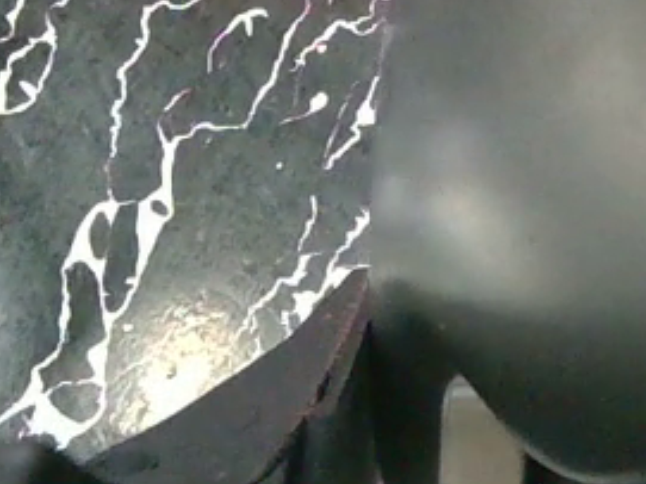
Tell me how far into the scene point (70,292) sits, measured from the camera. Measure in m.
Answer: 0.287m
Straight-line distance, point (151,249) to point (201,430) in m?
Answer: 0.220m
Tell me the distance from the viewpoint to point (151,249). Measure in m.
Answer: 0.298m
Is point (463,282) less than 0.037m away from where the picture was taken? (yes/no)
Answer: No
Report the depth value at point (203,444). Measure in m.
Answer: 0.077m
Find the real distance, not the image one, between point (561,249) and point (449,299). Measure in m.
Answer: 0.017m
